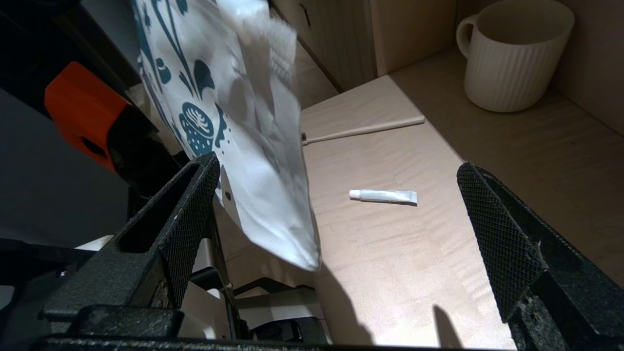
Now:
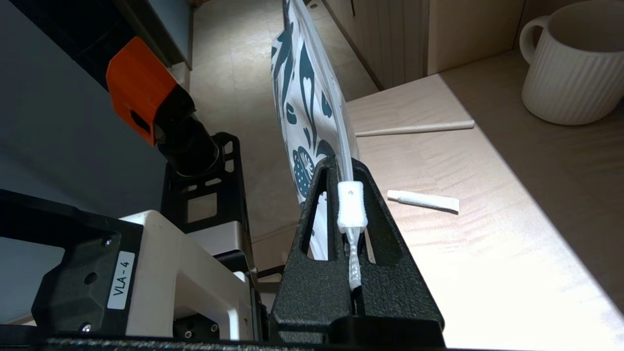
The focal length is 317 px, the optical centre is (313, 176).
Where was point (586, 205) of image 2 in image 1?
[529, 184]
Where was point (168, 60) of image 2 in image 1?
[124, 82]
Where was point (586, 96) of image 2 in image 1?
[517, 85]
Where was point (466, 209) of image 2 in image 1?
[424, 200]
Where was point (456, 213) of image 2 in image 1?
[415, 205]
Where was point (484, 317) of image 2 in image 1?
[449, 300]
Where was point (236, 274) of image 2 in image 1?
[210, 292]
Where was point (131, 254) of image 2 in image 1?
hidden
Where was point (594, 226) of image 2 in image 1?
[537, 202]
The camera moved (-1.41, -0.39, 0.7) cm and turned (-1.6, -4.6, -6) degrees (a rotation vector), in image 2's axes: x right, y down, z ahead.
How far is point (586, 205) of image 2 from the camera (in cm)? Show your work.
In image 1: (529, 184)
Lens distortion: small
With the camera's turn undone = (529, 184) rotated by (1.6, 4.6, 6) degrees = (566, 201)
Shift in x = 566 - 586 = -20 px
Pixels from centre = 566 - 313 = 253 px
Depth = (focal length * move right - pixels from centre * move ahead) / shift = (317 * (-1.41) - 253 * 0.7) / (-20) = (-446.97 - 177.1) / (-20) = -624.07 / (-20) = 31.2 cm
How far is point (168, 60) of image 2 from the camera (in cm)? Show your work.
In image 1: (124, 82)
Lens distortion: small
With the camera's turn undone = (124, 82) rotated by (1.6, 4.6, 6) degrees = (166, 59)
Shift in x = 166 - 168 = -2 px, too small to triangulate
Estimated depth ~ 209.1 cm
